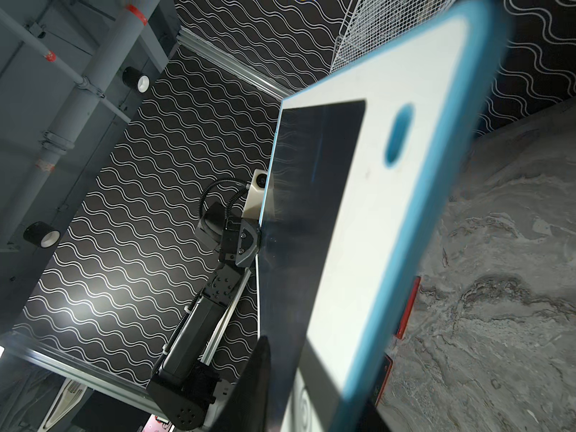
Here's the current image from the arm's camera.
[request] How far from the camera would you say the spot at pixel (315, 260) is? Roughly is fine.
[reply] 94 millimetres
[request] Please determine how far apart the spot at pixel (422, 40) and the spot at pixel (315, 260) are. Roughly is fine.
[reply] 70 millimetres
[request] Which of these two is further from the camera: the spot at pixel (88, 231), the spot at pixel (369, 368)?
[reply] The spot at pixel (88, 231)
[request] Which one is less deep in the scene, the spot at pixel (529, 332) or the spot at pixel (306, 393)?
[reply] The spot at pixel (306, 393)
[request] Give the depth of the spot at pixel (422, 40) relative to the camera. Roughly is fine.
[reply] 47 millimetres
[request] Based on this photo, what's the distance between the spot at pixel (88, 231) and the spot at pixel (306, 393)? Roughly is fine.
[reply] 980 millimetres
